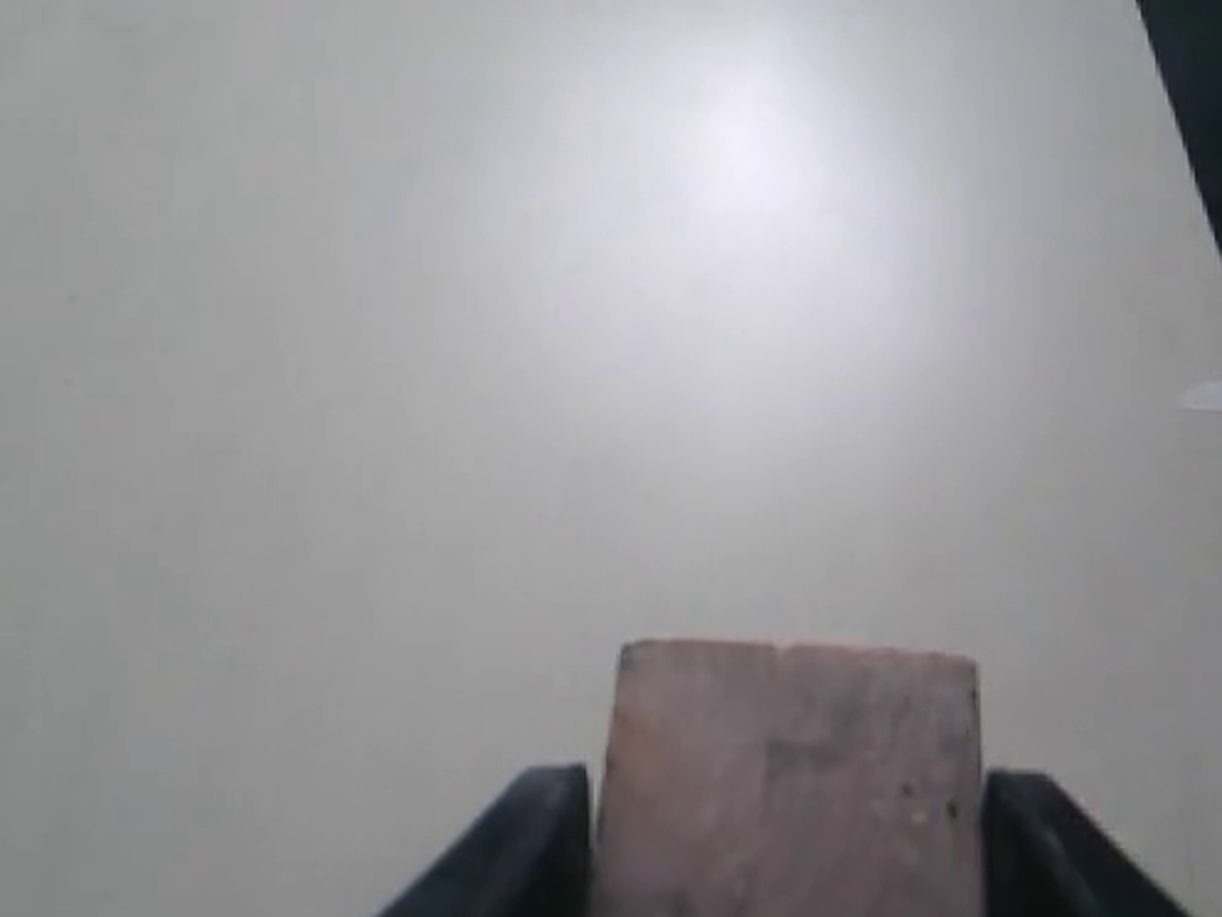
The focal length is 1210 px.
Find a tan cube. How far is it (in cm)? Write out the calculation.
Location: (792, 762)
Edges: (597, 853), (978, 877)
Size in the image = sqrt((978 - 597)^2 + (877 - 853)^2) = 382 px
Physical size ≈ 3.4 cm
Depth = focal length * physical size / size in the image = 1210 * 3.4 / 382 = 10.8 cm
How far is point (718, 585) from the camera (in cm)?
47.8
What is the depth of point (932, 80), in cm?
71.4
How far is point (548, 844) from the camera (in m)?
0.104
